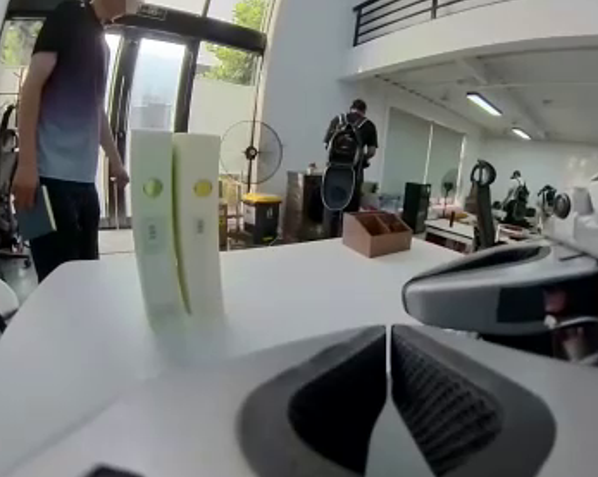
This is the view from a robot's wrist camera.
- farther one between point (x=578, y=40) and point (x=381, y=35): Point (x=381, y=35)
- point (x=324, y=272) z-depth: 2.3 ft
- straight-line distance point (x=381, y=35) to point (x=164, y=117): 10.5 ft
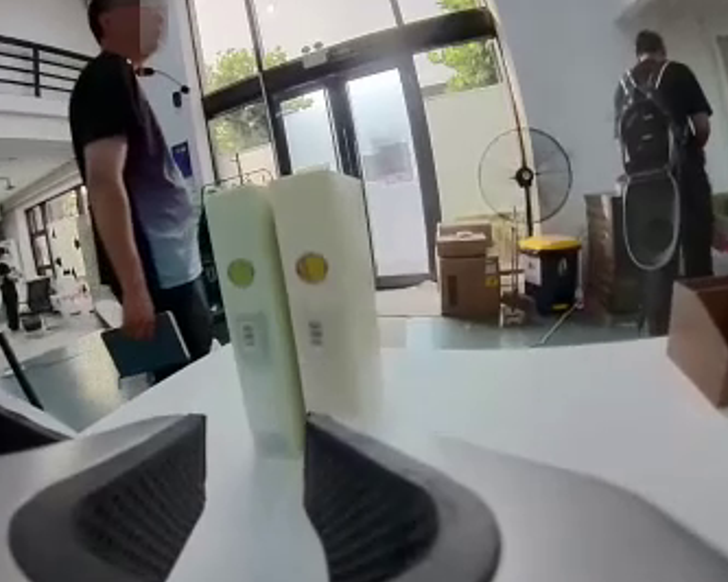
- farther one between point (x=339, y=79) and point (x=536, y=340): Point (x=339, y=79)
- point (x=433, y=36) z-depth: 9.4 ft
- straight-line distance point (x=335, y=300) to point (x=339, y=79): 12.1 ft
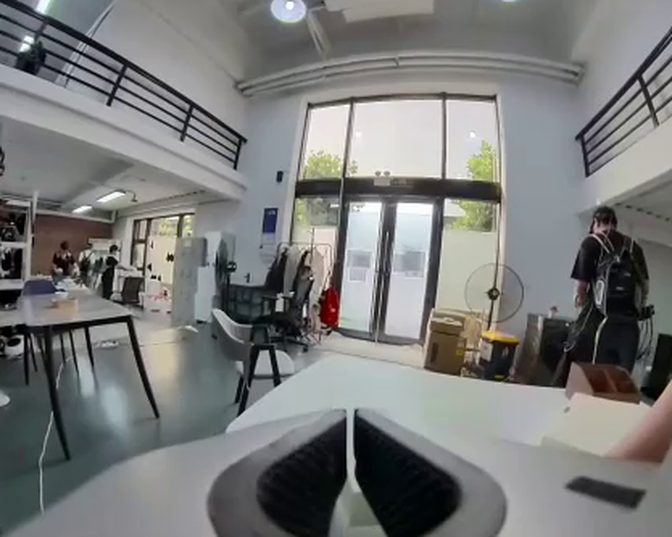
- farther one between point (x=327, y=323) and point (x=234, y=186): Point (x=234, y=186)
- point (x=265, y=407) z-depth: 1.6 ft
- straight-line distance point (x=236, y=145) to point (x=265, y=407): 17.1 ft
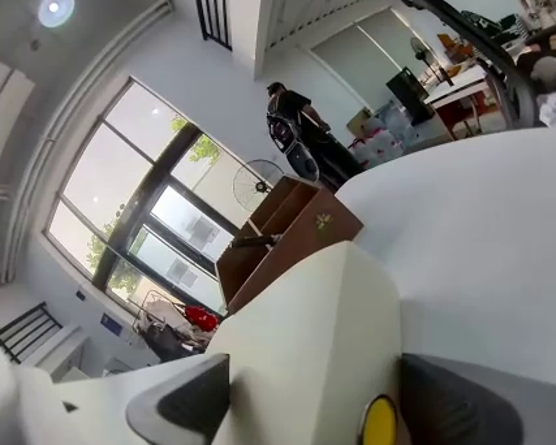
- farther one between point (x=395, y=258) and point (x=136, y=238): Point (x=136, y=238)
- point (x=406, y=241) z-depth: 0.4 ft
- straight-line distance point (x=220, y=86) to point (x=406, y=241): 12.5 ft
